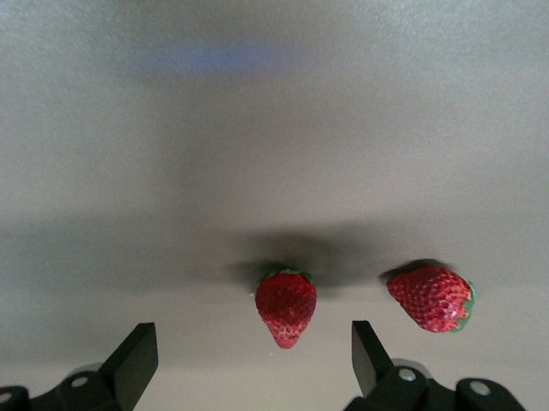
Pixel column 30, row 110 is at a depth of 139 millimetres.
Between pixel column 30, row 110 and pixel column 469, row 294, the distance is 211 millimetres.
From the look of it, pixel column 447, row 356 is 208 millimetres from the camera.
From where the picture was taken, pixel column 469, row 294 is about 153 millimetres away.
Pixel column 218, row 169 and pixel column 51, row 97 sit about 74 millimetres from each other.
The distance from the camera to pixel column 218, row 169 comes out to 149 millimetres.
